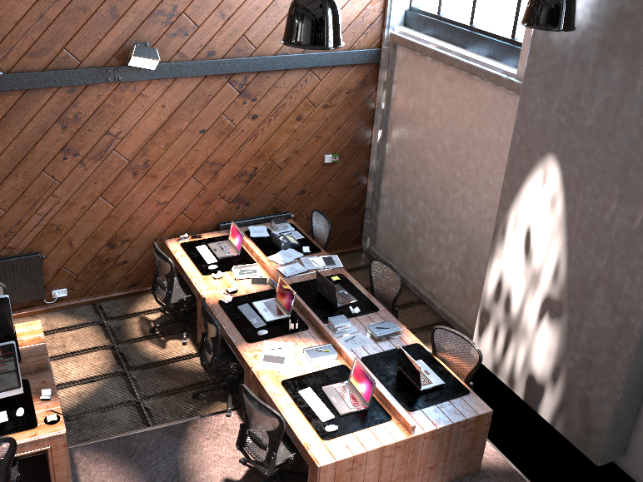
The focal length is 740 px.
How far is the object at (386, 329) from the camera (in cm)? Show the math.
Edges: (369, 333), (399, 326)
Real size ~ 30.7 cm
Size in the image = sqrt((399 - 369)**2 + (333 - 326)**2) = 31 px
Distance = focal length * real size / size in the image = 740 * 30.7 / 31 = 732.8 cm
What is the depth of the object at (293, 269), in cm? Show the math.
Edges: (279, 272), (303, 265)
Real size ~ 29.4 cm
Size in the image = sqrt((303 - 279)**2 + (272 - 265)**2) = 25 px
Distance = focal length * real size / size in the image = 740 * 29.4 / 25 = 870.2 cm
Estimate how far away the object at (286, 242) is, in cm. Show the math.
Edges: (272, 242), (299, 244)
Real size ~ 33.5 cm
Size in the image = sqrt((299 - 272)**2 + (244 - 242)**2) = 27 px
Distance = focal length * real size / size in the image = 740 * 33.5 / 27 = 918.1 cm
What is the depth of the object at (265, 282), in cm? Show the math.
Edges: (250, 279), (277, 285)
Real size ~ 29.9 cm
Size in the image = sqrt((277 - 250)**2 + (285 - 279)**2) = 28 px
Distance = focal length * real size / size in the image = 740 * 29.9 / 28 = 790.2 cm
